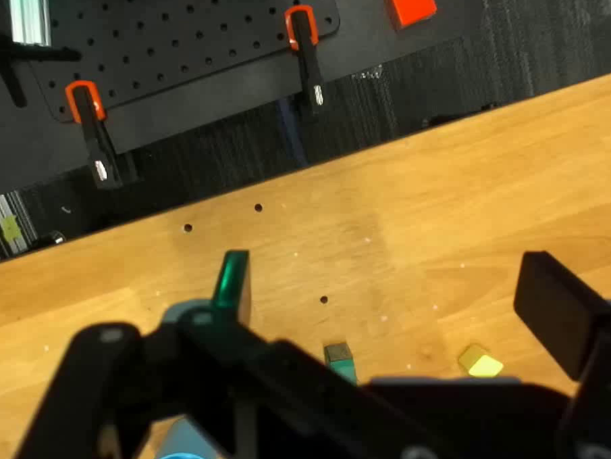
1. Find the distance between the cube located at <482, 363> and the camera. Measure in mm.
Maybe 596 millimeters.
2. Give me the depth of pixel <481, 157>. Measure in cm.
The depth is 57.3 centimeters.
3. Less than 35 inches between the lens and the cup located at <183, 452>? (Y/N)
Y
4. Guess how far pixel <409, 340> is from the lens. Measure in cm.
The depth is 60.2 centimeters.
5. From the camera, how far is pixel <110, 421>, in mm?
I'd estimate 83 millimeters.
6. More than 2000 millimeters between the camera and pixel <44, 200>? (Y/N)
N
